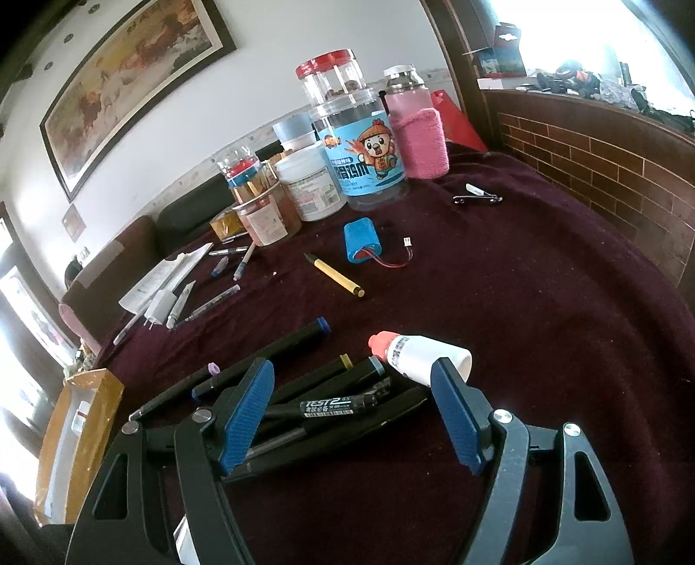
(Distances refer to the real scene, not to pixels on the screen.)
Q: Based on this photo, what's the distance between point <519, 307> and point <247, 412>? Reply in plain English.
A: Estimated: 18.3 centimeters.
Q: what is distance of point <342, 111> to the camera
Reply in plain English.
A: Approximately 28.4 centimeters.
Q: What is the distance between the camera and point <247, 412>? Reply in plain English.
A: Roughly 8.6 centimeters.
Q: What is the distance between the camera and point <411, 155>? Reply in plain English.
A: Roughly 34.9 centimeters.
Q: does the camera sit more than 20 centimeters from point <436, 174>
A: Yes.
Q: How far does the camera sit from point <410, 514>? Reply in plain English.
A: Maybe 10.0 centimeters.
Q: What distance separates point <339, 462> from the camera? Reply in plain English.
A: Looks like 13.6 centimeters.
